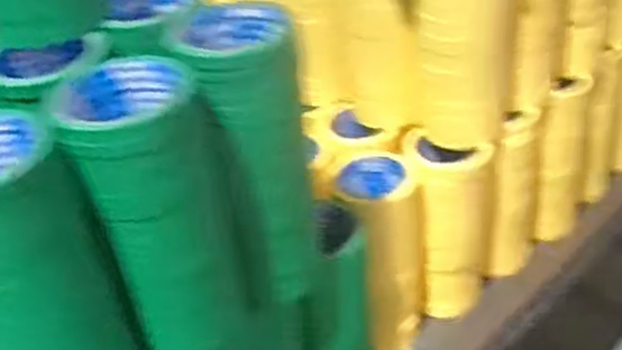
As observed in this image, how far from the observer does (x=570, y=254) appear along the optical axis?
1.012 metres

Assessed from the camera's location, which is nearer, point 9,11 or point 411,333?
point 9,11

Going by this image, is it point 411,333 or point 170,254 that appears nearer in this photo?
point 170,254

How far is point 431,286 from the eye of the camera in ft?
3.010

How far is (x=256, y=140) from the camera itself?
1.887 feet

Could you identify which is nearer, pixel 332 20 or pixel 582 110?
pixel 332 20

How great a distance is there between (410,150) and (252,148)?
0.328 meters

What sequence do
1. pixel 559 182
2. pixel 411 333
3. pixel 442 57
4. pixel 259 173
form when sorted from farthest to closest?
pixel 559 182
pixel 411 333
pixel 442 57
pixel 259 173

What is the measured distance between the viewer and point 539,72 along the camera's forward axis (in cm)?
88.2

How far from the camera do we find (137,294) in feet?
1.826

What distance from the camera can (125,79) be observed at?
1.775 ft

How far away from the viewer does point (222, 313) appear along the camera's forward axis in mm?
621

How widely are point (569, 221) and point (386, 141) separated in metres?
0.338

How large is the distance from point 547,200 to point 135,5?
62.2 centimetres

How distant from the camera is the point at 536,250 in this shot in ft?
3.367

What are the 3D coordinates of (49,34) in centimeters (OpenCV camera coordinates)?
(-20.0, -10.8, 59.0)

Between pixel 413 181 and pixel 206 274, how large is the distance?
0.302m

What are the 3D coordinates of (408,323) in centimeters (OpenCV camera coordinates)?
(11.5, 17.6, 89.8)

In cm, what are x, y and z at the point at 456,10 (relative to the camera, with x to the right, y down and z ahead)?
(14.6, -16.5, 77.1)

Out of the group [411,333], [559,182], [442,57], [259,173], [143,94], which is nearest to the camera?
[143,94]

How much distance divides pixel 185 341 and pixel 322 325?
18.4cm

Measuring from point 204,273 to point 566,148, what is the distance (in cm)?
59.7

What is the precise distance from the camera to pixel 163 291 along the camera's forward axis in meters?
0.567
